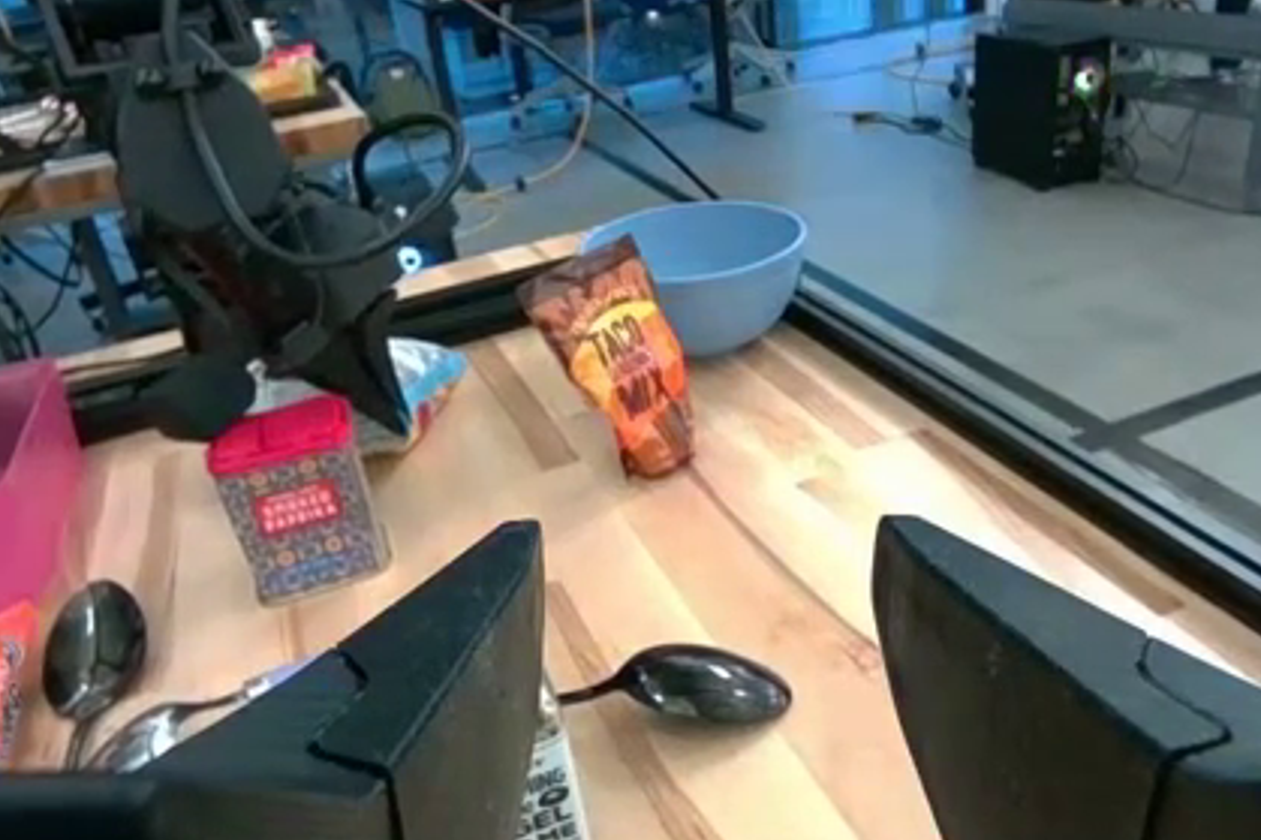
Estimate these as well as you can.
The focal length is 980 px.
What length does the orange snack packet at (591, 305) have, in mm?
Roughly 122 mm at its longest.
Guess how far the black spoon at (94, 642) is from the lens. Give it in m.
It's roughly 0.425 m from the lens.
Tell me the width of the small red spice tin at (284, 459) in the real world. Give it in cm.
I'd say 6.3 cm.
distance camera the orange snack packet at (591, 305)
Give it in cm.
51.0 cm from the camera.
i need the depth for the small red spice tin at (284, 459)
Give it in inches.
About 17.4 in from the camera.
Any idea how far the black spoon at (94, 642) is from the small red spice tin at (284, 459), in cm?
Close to 11.2 cm.
